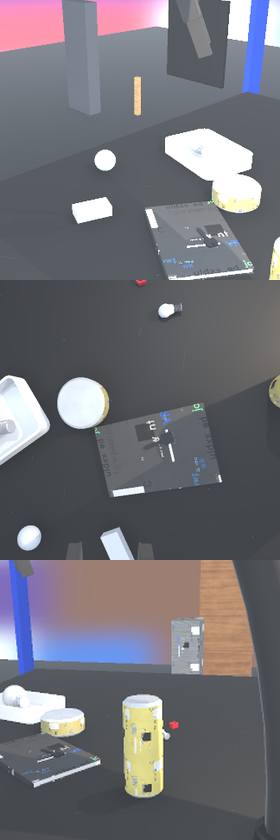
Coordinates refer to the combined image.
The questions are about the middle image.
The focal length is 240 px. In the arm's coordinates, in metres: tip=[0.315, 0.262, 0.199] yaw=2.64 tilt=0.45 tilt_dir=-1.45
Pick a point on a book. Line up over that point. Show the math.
Book: at (161, 459)
Spot straight below the gripper: (159, 453)
Gap right in the picture ~ 0.003 m
Gap up in the picture ~ -0.010 m
Picture right, in the arm's axes = (cos(yaw), sin(yaw)) = (cos(2.64), sin(2.64)) = (-0.877, 0.481)
Picture up, in the arm's axes = (-sin(yaw), cos(yaw)) = (-0.481, -0.877)
Move = gap right * picture right + gap up * picture up = 0.003 * (-0.877, 0.481) + (-0.010) * (-0.481, -0.877) = (0.002, 0.010) m
Target = tip + move = (0.315, 0.262) + (0.002, 0.010) = (0.317, 0.272) m
Distance to move = sqrt(0.002**2 + 0.010**2) = 0.010 m
Lined up before the move (within 0.02 m)? 0.010 < 0.02, so yes
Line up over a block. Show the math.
Block: at (117, 548)
Spot straight below the gripper: (159, 453)
Gap right in the picture ~ -0.067 m
Gap up in the picture ~ -0.163 m
Picture right, in the arm's axes = (cos(yaw), sin(yaw)) = (cos(2.64), sin(2.64)) = (-0.877, 0.481)
Picture up, in the arm's axes = (-sin(yaw), cos(yaw)) = (-0.481, -0.877)
Move = gap right * picture right + gap up * picture up = -0.067 * (-0.877, 0.481) + (-0.163) * (-0.481, -0.877) = (0.137, 0.111) m
Target = tip + move = (0.315, 0.262) + (0.137, 0.111) = (0.452, 0.373) m
Distance to move = sqrt(0.137**2 + 0.111**2) = 0.176 m
Lined up before the move (within 0.02 m)? 0.176 >= 0.02, so no
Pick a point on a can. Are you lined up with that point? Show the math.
Can: at (83, 402)
Spot straight below the gripper: (159, 453)
Gap right in the picture ~ -0.121 m
Gap up in the picture ~ 0.082 m
Picture right, in the arm's axes = (cos(yaw), sin(yaw)) = (cos(2.64), sin(2.64)) = (-0.877, 0.481)
Picture up, in the arm's axes = (-sin(yaw), cos(yaw)) = (-0.481, -0.877)
Move = gap right * picture right + gap up * picture up = -0.121 * (-0.877, 0.481) + 0.082 * (-0.481, -0.877) = (0.067, -0.130) m
Target = tip + move = (0.315, 0.262) + (0.067, -0.130) = (0.382, 0.132) m
Distance to move = sqrt(0.067**2 + (-0.130)**2) = 0.146 m
Lined up (within 0.02 m)? 0.146 >= 0.02, so no
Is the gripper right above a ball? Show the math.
Ball: at (28, 537)
Spot straight below the gripper: (159, 453)
Gap right in the picture ~ -0.227 m
Gap up in the picture ~ -0.159 m
Picture right, in the arm's axes = (cos(yaw), sin(yaw)) = (cos(2.64), sin(2.64)) = (-0.877, 0.481)
Picture up, in the arm's axes = (-sin(yaw), cos(yaw)) = (-0.481, -0.877)
Move = gap right * picture right + gap up * picture up = -0.227 * (-0.877, 0.481) + (-0.159) * (-0.481, -0.877) = (0.276, 0.030) m
Target = tip + move = (0.315, 0.262) + (0.276, 0.030) = (0.591, 0.292) m
Distance to move = sqrt(0.276**2 + 0.030**2) = 0.278 m
Lined up (within 0.02 m)? 0.278 >= 0.02, so no
